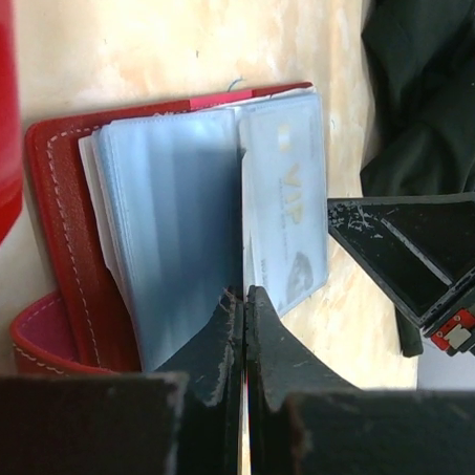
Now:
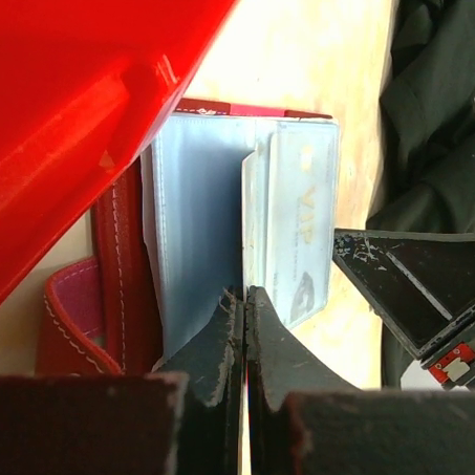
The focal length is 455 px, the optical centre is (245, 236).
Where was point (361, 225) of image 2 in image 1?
[354, 181]
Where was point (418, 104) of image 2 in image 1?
[406, 34]
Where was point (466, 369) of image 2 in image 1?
[467, 336]
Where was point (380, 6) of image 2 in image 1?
out of view
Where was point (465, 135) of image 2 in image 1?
[463, 60]
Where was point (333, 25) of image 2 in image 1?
out of view
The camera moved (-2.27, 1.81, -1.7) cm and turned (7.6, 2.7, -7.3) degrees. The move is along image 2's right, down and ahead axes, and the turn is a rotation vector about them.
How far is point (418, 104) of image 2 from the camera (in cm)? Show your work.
Match in image 1: (406, 34)
Lens distortion: small
Without the rotation = (406, 34) rotated by (-7.6, -2.7, 7.3) degrees = (395, 124)
Shift in x = 395 - 418 = -23 px
Pixels from centre = 395 - 245 = 150 px
Depth = (focal length * move right - pixels from centre * move ahead) / shift = (455 * (-2.27) - 150 * (-1.7)) / (-23) = (-1032.85 - (-255)) / (-23) = -777.85 / (-23) = 33.8 cm
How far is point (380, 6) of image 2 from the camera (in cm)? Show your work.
Match in image 1: out of view, so can't triangulate
Estimated depth ≈ 30.6 cm
